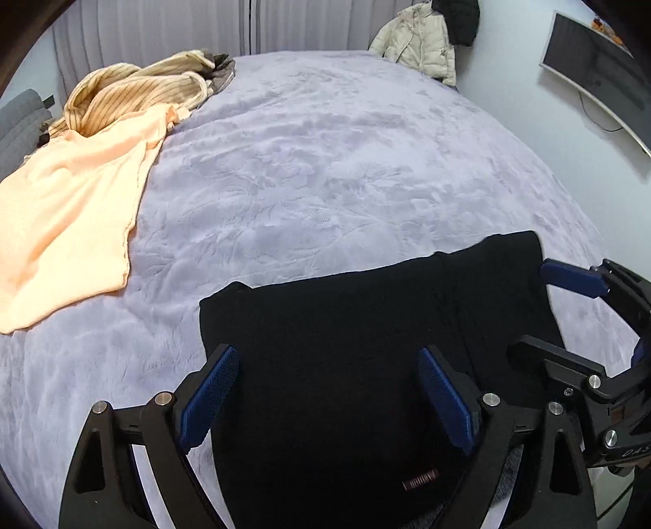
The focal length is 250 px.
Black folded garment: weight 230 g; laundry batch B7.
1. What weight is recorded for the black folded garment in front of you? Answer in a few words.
230 g
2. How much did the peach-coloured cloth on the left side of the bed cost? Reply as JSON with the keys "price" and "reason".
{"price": null, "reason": "The price can't be told from the photo."}
3. I'd like the distance from the camera to the black folded pants at <366, 326>. Answer in inches.
around 5.8 in
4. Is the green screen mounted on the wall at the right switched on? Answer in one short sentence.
The screen on the wall isn't green; it is dark and looks switched off.
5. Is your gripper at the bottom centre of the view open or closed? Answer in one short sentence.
It is open, with its two blue-padded fingers spread apart.
6. Which is closer to where the photo was taken from, point <272, 396> or the lilac fleece bed cover at <326, 163>?
point <272, 396>
